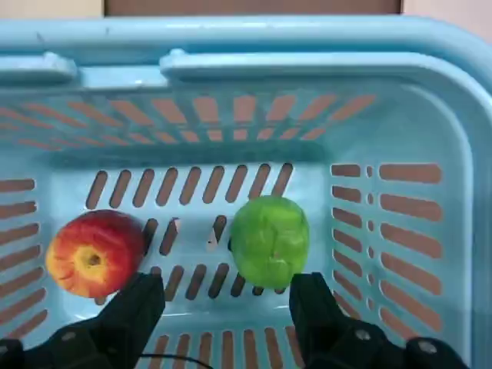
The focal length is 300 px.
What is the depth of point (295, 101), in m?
0.14
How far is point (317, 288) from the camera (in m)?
0.12
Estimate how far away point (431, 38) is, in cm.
10.7
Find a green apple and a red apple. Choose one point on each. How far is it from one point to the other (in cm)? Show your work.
Green apple: at (268, 239), depth ≈ 21.8 cm
Red apple: at (93, 252), depth ≈ 22.0 cm
Difference in the image plane ≈ 13.1 cm
Depth difference = 22.0 − 21.8 = 0.2 cm
Distance = √(difference in the image plane² + depth difference²) = √(13.1² + 0.2²) = 13.1 cm
